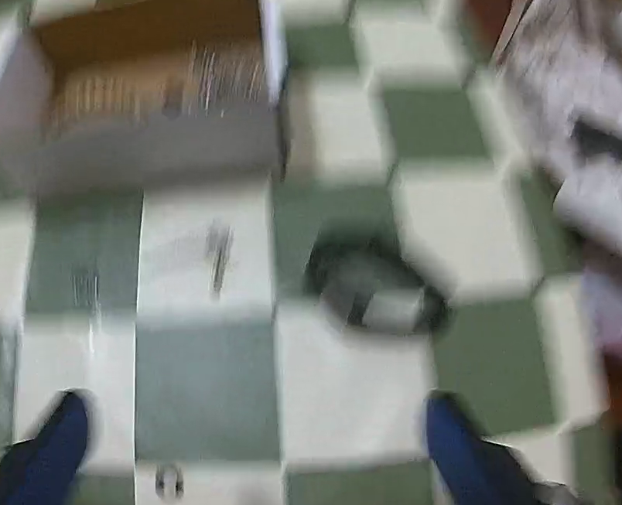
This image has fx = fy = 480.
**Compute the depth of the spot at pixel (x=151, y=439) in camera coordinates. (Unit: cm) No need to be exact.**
Approx. 22 cm.

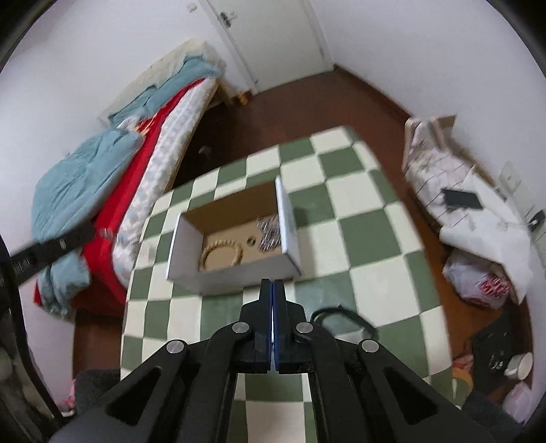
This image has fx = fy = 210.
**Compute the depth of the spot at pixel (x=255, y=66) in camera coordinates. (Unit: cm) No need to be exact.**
Approx. 165 cm.

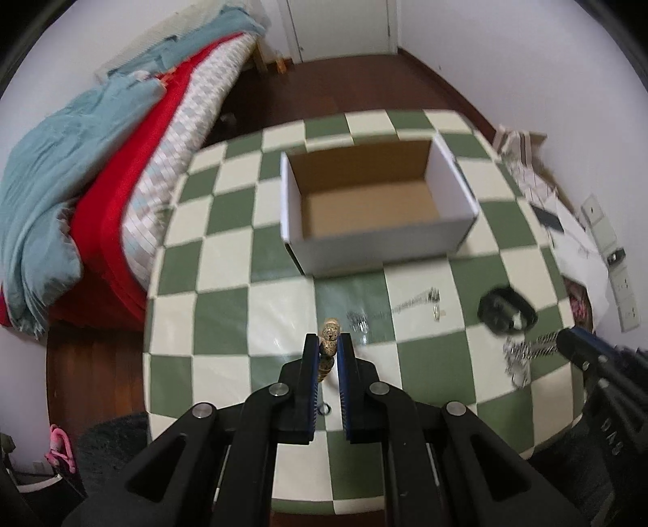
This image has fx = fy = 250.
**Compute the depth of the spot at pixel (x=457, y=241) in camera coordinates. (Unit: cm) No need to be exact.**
Approx. 23 cm.

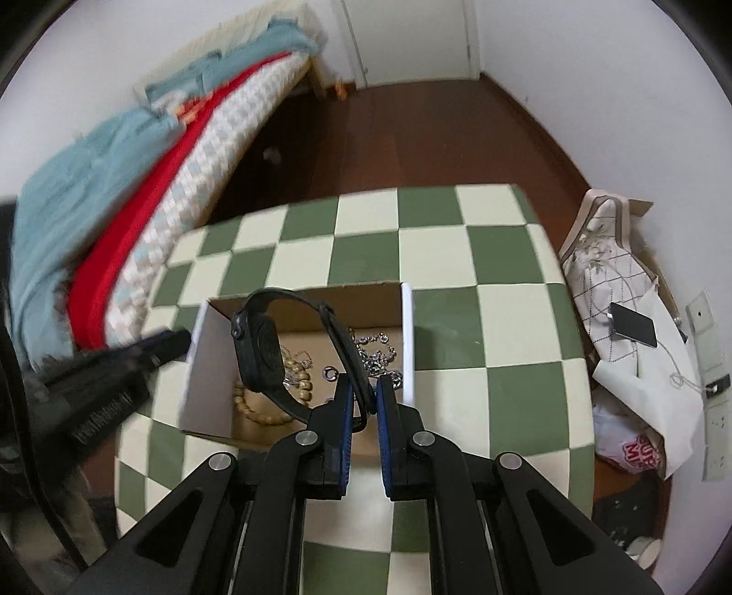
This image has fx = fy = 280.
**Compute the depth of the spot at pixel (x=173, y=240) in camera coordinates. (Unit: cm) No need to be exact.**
Approx. 46 cm.

